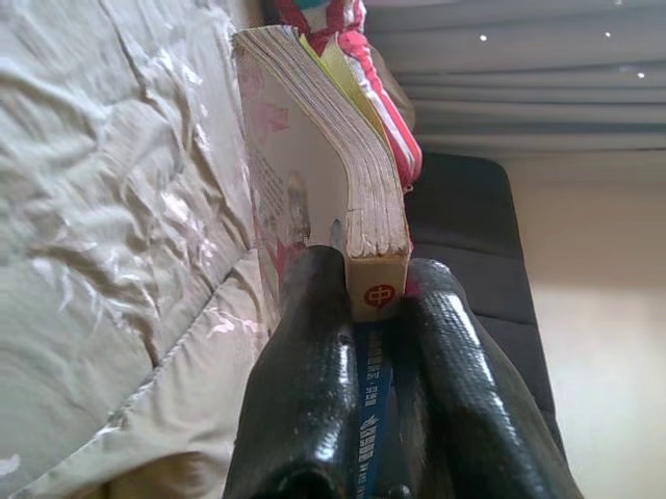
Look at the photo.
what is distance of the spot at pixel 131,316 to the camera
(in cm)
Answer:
That's 53.1 cm.
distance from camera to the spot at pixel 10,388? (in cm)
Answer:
It's about 36.9 cm away.
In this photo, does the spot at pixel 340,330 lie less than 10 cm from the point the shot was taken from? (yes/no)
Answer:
yes
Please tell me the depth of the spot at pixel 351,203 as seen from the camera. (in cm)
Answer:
It's roughly 7.9 cm from the lens.
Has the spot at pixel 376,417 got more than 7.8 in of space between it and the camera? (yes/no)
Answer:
no
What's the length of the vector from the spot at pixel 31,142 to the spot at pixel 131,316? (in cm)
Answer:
Close to 23.7 cm.
